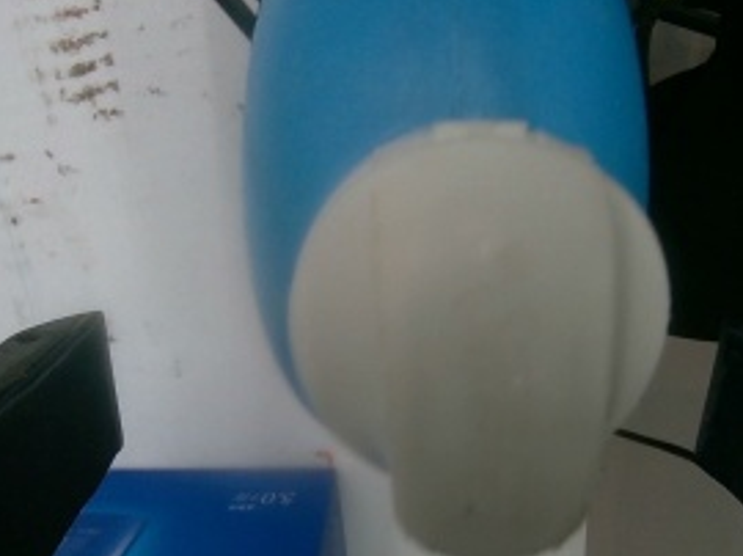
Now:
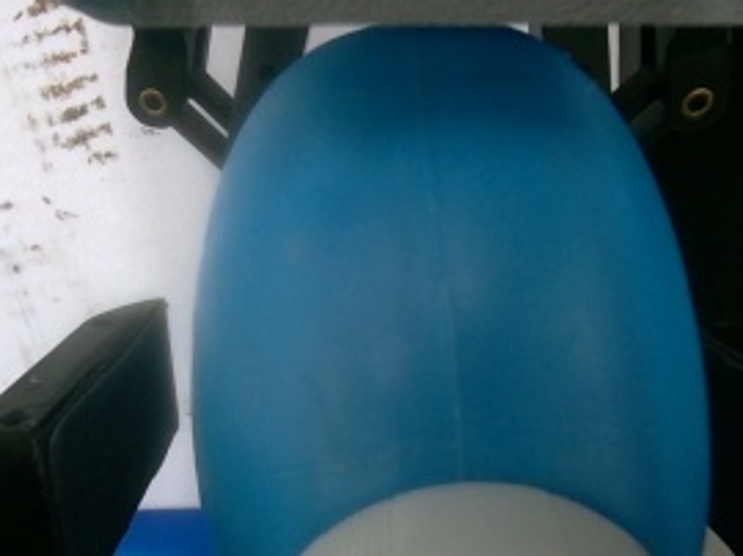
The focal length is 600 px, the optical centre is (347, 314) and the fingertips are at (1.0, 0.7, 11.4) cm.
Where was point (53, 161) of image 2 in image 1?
[58, 115]
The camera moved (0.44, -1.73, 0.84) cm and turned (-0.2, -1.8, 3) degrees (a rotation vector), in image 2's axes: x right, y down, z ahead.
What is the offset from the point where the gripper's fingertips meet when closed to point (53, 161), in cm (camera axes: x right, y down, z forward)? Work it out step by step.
Match in image 1: (58, 115)
Lens distortion: small
With the camera's turn undone = (58, 115) rotated by (0.2, 1.8, -3) degrees = (71, 130)
Disparity in y = 130 - 161 = -31 px
Pixels from centre = 130 - 314 = -184 px
Depth = (focal length × move down - pixels from centre × move ahead) / disparity = (600 × (-1.73) - (-184) × 0.84) / (-31) = (-1038 - (-154.56)) / (-31) = -883.44 / (-31) = 28.5 cm
Right of the camera ≈ -14.1 cm
Down from the camera ≈ -7.4 cm
From the fingertips = (right, down, depth) - fingertips = (-14.1, -7.4, 28.5) - (1.0, 0.7, 11.4) = (-15.1, -8.1, 17.1) cm
Is that point where the fingertips would close? no
